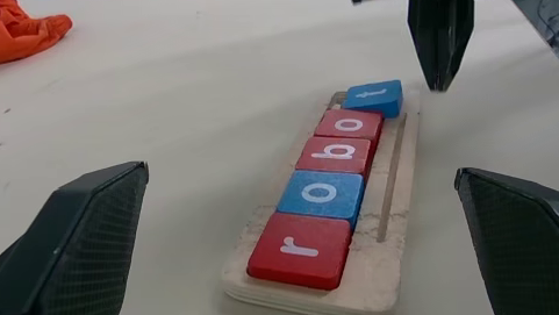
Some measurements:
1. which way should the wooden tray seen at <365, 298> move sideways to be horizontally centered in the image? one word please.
left
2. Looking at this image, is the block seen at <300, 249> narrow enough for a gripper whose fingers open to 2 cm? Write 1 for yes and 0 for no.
0
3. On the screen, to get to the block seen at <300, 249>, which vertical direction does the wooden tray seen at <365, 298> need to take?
up
